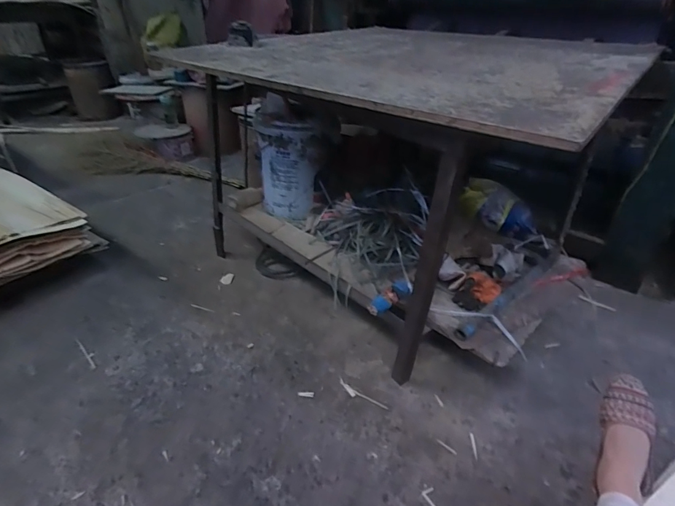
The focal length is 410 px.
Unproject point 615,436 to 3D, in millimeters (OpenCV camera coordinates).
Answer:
(480, 317, 693)

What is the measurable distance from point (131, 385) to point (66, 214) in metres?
0.77

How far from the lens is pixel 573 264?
1377mm

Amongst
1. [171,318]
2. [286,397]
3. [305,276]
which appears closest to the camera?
[286,397]

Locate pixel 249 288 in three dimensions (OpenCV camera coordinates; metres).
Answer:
(-0.349, 0.143, 1.628)

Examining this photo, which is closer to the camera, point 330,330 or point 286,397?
point 286,397

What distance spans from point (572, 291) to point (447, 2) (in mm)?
1689

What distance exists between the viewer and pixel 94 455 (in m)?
1.01

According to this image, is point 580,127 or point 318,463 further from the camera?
point 318,463

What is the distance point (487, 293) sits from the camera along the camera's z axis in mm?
1190

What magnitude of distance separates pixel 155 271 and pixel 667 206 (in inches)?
78.88

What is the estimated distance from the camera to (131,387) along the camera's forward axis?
120.0 cm

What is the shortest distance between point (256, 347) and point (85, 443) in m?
0.51

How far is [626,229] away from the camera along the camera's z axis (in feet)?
5.23

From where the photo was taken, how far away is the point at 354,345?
52.88 inches

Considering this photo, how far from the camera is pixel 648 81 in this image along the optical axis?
1362 millimetres

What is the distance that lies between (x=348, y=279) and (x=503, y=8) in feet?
5.41

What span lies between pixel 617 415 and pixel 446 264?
0.58 metres

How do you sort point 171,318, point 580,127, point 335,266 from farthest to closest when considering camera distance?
point 171,318, point 335,266, point 580,127

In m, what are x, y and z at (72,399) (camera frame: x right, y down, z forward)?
(-0.770, 0.427, 1.200)

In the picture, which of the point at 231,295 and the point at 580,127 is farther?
the point at 231,295

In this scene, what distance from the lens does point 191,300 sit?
1.56 metres

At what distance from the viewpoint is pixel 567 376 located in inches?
51.10
